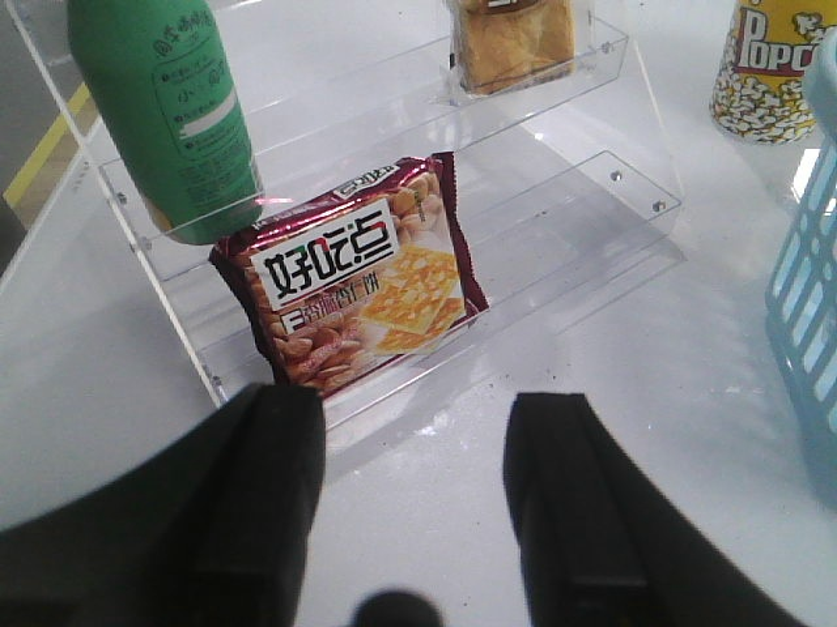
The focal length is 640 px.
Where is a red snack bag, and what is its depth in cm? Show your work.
Position in the image: (349, 281)
Edge pixels: (253, 327), (460, 233)
Size in pixels = sqrt((460 - 253)^2 + (327 - 233)^2) = 227 px
Real size: about 13.6 cm
Depth = focal length * real size / size in pixels = 640 * 13.6 / 227 = 38.3 cm
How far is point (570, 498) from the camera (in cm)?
8.6
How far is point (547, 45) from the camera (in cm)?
42.4
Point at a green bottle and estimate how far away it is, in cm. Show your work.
Position in the image: (149, 55)
Edge pixels: (109, 131), (234, 92)
Size in pixels = sqrt((234 - 109)^2 + (131 - 92)^2) = 131 px
Real size: about 6.3 cm
Depth = focal length * real size / size in pixels = 640 * 6.3 / 131 = 30.8 cm
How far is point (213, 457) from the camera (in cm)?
8.9
